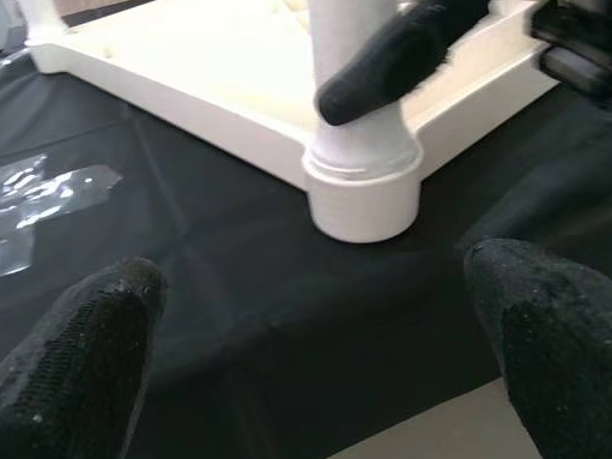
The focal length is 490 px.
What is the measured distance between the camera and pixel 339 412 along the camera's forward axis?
0.891 ft

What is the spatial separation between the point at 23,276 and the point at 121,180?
97 millimetres

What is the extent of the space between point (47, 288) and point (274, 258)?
0.426ft

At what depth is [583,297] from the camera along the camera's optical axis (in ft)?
0.24

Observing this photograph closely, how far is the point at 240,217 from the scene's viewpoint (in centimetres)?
29.7

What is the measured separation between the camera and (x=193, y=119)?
36.6cm

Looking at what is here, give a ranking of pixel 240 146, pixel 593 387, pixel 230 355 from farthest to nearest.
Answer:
pixel 240 146
pixel 230 355
pixel 593 387

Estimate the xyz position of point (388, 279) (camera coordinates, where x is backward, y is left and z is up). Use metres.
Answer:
(-0.249, -0.041, -0.025)

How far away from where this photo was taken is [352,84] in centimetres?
20.4

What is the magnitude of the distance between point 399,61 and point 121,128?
29.5 cm

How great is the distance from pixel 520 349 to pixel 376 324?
16.8 centimetres

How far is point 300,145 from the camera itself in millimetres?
281

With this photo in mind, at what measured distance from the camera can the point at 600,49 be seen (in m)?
0.18

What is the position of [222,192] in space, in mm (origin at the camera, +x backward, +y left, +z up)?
(-318, 56, 24)

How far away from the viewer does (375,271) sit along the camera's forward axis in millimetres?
253

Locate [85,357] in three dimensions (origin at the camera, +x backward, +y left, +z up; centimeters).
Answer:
(-6.7, 3.1, -1.8)

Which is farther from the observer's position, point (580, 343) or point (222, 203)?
point (222, 203)

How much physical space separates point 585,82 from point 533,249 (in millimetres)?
128

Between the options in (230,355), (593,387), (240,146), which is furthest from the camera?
(240,146)

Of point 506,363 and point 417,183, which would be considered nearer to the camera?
point 506,363

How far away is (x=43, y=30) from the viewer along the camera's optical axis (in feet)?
1.89

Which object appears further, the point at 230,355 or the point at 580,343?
the point at 230,355

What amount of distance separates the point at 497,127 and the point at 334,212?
146 mm
